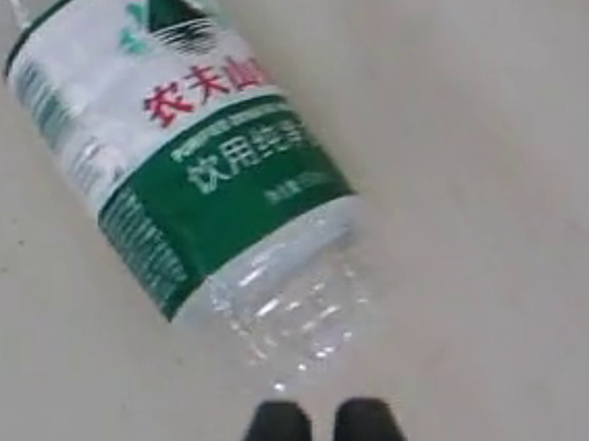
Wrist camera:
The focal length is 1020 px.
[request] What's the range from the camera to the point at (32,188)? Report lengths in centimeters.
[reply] Depth: 34cm.
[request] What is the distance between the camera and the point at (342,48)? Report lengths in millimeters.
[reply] About 342mm.
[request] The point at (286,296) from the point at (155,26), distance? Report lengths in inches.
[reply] The distance is about 3in.
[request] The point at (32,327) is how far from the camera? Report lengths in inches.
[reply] I'd estimate 13in.
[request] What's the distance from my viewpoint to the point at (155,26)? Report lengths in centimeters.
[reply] Looks like 29cm.
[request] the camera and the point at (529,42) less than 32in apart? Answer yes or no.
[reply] Yes
